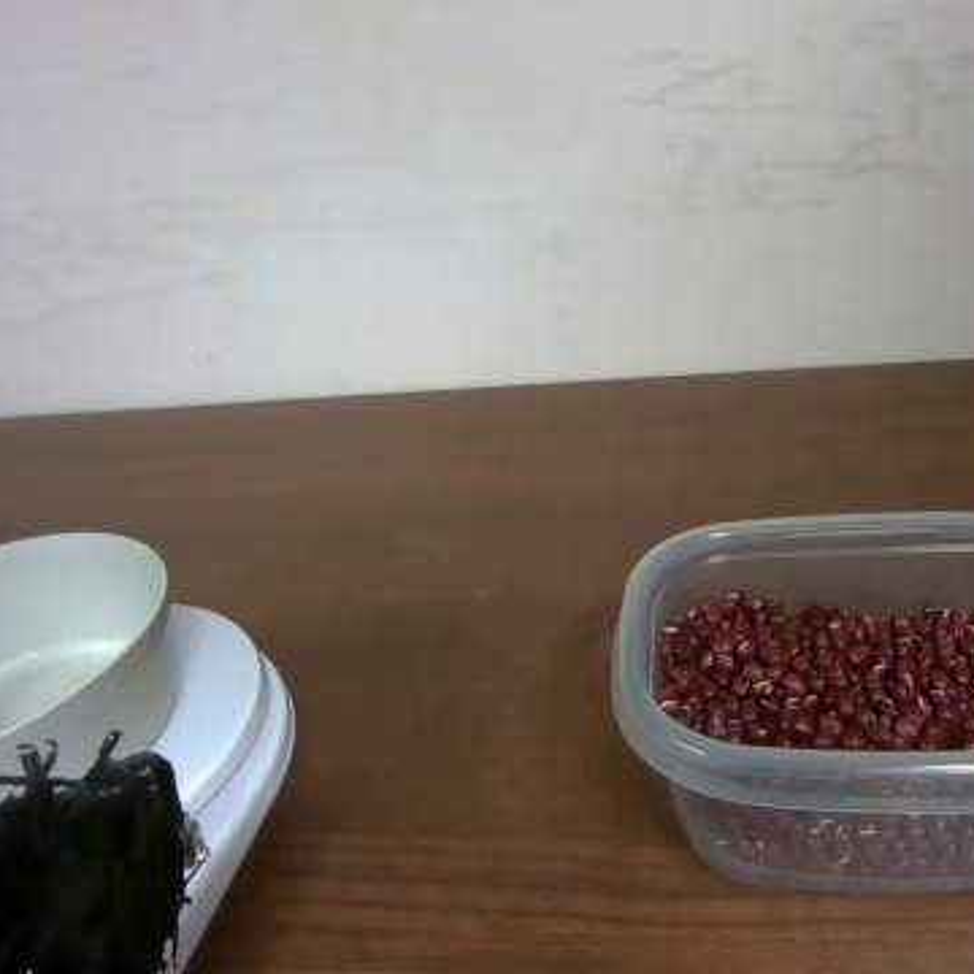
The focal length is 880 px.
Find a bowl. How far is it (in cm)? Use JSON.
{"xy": [804, 821], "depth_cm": 23.9}
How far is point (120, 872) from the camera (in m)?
0.084
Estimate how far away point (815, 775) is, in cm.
21.8
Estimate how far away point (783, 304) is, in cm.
59.4
